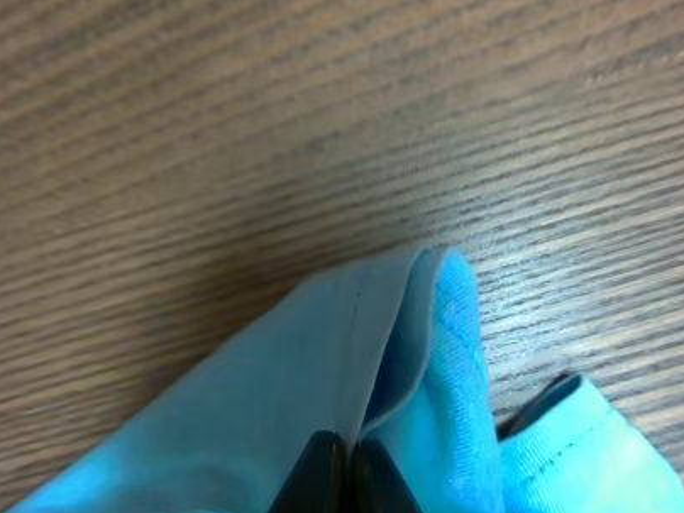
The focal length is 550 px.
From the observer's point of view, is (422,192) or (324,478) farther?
(422,192)

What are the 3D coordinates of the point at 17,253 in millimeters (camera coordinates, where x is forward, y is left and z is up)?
(140, 82, 1)

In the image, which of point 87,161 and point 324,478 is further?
point 87,161

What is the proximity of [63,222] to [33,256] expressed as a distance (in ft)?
0.038

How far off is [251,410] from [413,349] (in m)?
0.039

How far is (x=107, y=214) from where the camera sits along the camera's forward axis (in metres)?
0.139

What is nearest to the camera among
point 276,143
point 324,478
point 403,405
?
point 324,478

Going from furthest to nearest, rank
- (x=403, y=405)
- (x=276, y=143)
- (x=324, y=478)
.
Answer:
(x=276, y=143)
(x=403, y=405)
(x=324, y=478)

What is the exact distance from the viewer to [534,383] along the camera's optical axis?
0.405 feet

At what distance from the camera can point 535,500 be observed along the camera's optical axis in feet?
0.380

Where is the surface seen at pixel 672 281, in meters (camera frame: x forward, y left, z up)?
(0.122, -0.075, -0.006)

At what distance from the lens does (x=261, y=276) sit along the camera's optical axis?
13.3cm

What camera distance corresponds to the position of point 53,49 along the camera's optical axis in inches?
5.73

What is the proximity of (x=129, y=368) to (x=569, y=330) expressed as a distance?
105mm

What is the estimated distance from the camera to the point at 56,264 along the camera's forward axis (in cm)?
13.9

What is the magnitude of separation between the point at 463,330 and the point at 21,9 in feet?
0.465

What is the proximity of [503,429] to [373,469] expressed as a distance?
0.187ft

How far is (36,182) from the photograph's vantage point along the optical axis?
0.142 metres

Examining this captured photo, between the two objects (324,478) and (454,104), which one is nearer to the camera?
(324,478)

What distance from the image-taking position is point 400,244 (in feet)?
0.427

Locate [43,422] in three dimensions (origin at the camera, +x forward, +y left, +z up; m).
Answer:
(0.135, 0.074, -0.041)

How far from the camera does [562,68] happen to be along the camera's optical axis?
130 mm

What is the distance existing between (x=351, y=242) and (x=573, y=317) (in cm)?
5.4
